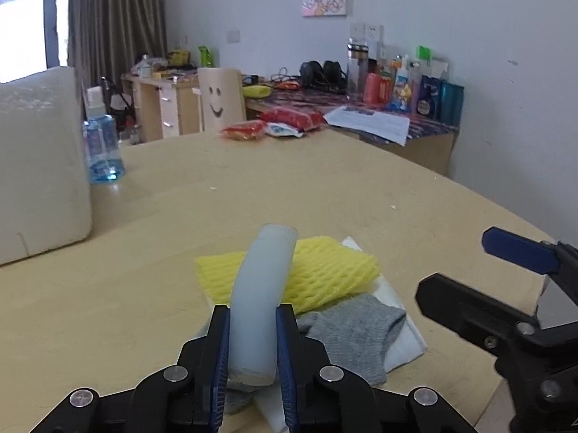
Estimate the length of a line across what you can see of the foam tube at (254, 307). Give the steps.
Actual span ≈ 1.8 cm
Endpoints: (229, 304), (275, 310)
Span in the image = √((275 − 229)² + (310 − 304)²) = 46 px
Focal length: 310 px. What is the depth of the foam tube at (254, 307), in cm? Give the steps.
Depth = focal length × actual span ÷ span in the image = 310 × 1.8 ÷ 46 = 12.1 cm
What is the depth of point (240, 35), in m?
1.782
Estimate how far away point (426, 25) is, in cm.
79.8
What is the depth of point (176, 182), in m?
0.375
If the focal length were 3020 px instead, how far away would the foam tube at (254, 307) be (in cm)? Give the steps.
Depth = focal length × actual span ÷ span in the image = 3020 × 1.8 ÷ 46 = 118.2 cm
